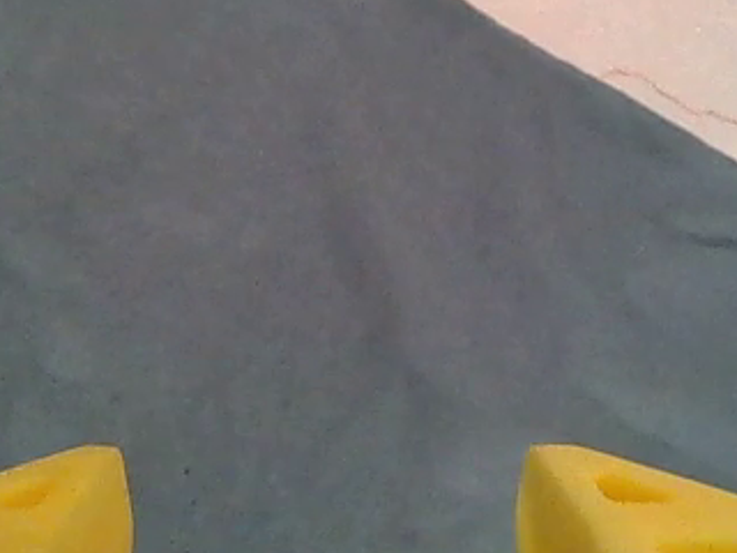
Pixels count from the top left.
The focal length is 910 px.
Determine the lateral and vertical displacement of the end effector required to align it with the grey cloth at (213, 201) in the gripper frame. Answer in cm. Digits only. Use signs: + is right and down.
-3.1, 5.3
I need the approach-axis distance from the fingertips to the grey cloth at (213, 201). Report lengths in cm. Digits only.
16.1
